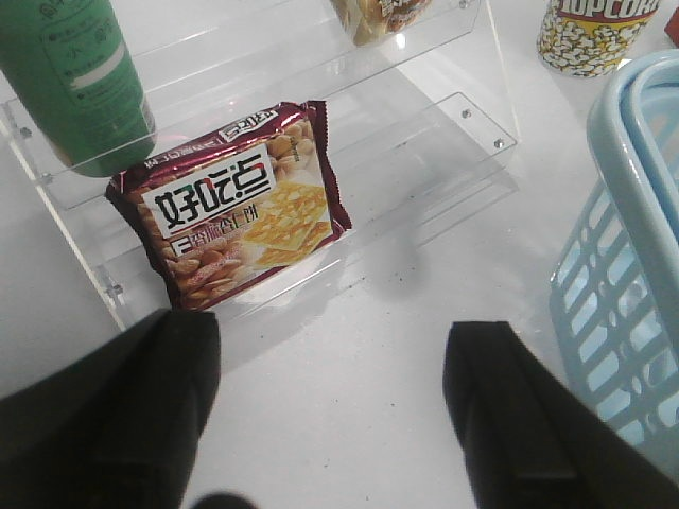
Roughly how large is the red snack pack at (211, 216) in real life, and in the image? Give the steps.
Physical span ~ 13.6 cm
Edge pixels: (145, 248), (328, 160)
Span in pixels = sqrt((328 - 145)**2 + (248 - 160)**2) = 203 px
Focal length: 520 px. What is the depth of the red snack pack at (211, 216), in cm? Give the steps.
Distance from the camera = focal length * physical span / span in pixels = 520 * 13.6 / 203 = 34.8 cm
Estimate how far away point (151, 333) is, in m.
0.101
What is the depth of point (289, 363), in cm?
37.8
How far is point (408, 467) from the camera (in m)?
0.340
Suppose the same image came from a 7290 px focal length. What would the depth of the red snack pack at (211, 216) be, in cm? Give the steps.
Distance from the camera = focal length * physical span / span in pixels = 7290 * 13.6 / 203 = 488.4 cm
